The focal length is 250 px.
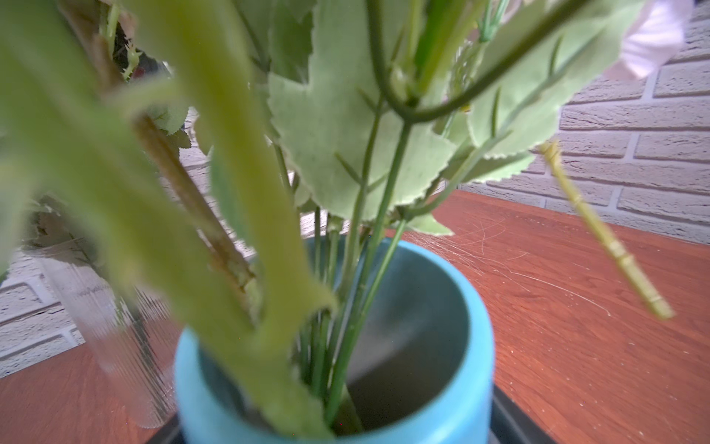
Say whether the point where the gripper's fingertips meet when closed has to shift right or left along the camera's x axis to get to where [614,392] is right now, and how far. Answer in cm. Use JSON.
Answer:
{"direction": "right", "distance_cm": 25.2}

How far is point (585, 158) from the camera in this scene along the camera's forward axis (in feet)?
1.661

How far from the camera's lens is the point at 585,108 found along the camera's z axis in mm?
486

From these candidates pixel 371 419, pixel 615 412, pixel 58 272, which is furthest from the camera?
pixel 615 412

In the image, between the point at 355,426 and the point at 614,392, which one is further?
the point at 614,392

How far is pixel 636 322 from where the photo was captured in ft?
0.969

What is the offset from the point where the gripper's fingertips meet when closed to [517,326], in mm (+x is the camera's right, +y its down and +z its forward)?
(210, 63, 214)

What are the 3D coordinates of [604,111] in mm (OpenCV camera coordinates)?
(478, -208, 465)

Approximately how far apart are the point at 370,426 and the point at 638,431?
30.1 centimetres

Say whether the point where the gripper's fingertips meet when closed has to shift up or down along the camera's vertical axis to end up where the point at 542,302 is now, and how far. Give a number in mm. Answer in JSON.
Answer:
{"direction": "down", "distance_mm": 42}

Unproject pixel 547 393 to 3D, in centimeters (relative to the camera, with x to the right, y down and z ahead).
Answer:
(19.3, 14.9, 24.0)

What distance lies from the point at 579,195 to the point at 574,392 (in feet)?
1.501

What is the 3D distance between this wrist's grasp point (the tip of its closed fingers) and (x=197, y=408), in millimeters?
54

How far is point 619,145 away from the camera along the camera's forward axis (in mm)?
461

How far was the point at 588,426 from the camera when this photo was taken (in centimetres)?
21.5

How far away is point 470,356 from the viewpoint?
6.3cm

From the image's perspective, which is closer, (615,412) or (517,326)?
(615,412)

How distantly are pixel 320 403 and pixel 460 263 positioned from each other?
0.410 metres

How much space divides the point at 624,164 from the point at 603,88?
0.446 feet

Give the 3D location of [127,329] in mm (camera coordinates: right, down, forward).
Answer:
(-211, 88, 235)

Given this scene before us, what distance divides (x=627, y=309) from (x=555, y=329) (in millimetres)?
103

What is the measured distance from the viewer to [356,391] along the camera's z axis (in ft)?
0.384

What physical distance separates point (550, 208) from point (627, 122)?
0.634ft

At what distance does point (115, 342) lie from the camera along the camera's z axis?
0.233m

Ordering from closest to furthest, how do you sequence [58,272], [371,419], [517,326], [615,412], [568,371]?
[371,419], [58,272], [615,412], [568,371], [517,326]

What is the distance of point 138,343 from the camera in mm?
241

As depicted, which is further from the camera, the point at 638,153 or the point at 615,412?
the point at 638,153
